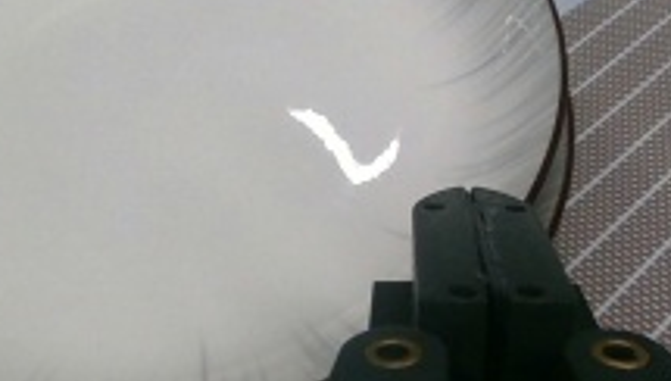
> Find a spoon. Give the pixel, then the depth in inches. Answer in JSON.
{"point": null, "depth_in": null}
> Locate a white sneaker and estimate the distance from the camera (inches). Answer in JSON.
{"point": null, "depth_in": null}
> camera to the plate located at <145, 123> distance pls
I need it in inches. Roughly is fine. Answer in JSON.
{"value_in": 7}
